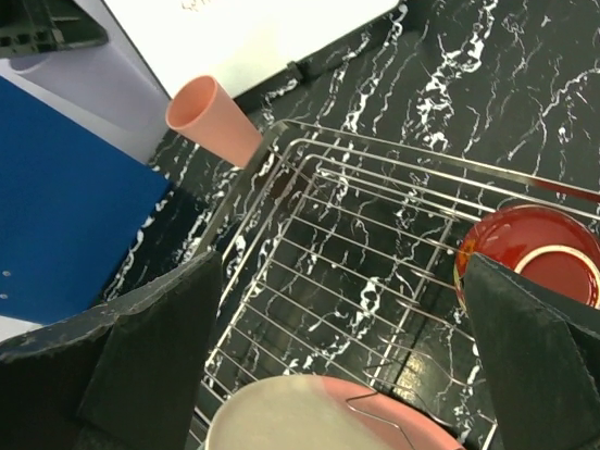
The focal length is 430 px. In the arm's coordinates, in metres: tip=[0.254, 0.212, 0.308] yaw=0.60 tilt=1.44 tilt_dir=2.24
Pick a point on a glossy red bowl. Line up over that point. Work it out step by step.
Glossy red bowl: at (536, 240)
Where the gripper would land: (494, 383)
Gap right in the picture ~ 0.063 m
Gap up in the picture ~ 0.073 m
Picture right, in the arm's axes = (cos(yaw), sin(yaw)) = (cos(0.60), sin(0.60)) = (0.825, 0.565)
Picture up, in the arm's axes = (-sin(yaw), cos(yaw)) = (-0.565, 0.825)
Move = gap right * picture right + gap up * picture up = 0.063 * (0.825, 0.565) + 0.073 * (-0.565, 0.825) = (0.011, 0.096) m
New position = tip + move = (0.254, 0.212) + (0.011, 0.096) = (0.265, 0.308) m
Length of the move = sqrt(0.011**2 + 0.096**2) = 0.097 m
Lined up before the move (within 0.02 m)? 0.097 >= 0.02, so no
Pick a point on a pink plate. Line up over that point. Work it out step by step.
Pink plate: at (299, 420)
Where the gripper would land: (494, 383)
Gap right in the picture ~ -0.129 m
Gap up in the picture ~ -0.031 m
Picture right, in the arm's axes = (cos(yaw), sin(yaw)) = (cos(0.60), sin(0.60)) = (0.825, 0.565)
Picture up, in the arm's axes = (-sin(yaw), cos(yaw)) = (-0.565, 0.825)
Move = gap right * picture right + gap up * picture up = -0.129 * (0.825, 0.565) + (-0.031) * (-0.565, 0.825) = (-0.089, -0.098) m
New position = tip + move = (0.254, 0.212) + (-0.089, -0.098) = (0.165, 0.114) m
Length of the move = sqrt((-0.089)**2 + (-0.098)**2) = 0.132 m
Lined up before the move (within 0.02 m)? 0.132 >= 0.02, so no
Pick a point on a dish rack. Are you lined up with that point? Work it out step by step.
Dish rack: at (340, 227)
Where the gripper would land: (494, 383)
Gap right in the picture ~ -0.147 m
Gap up in the picture ~ 0.190 m
Picture right, in the arm's axes = (cos(yaw), sin(yaw)) = (cos(0.60), sin(0.60)) = (0.825, 0.565)
Picture up, in the arm's axes = (-sin(yaw), cos(yaw)) = (-0.565, 0.825)
Move = gap right * picture right + gap up * picture up = -0.147 * (0.825, 0.565) + 0.190 * (-0.565, 0.825) = (-0.229, 0.074) m
New position = tip + move = (0.254, 0.212) + (-0.229, 0.074) = (0.025, 0.286) m
Length of the move = sqrt((-0.229)**2 + 0.074**2) = 0.241 m
Lined up (within 0.02 m)? 0.241 >= 0.02, so no
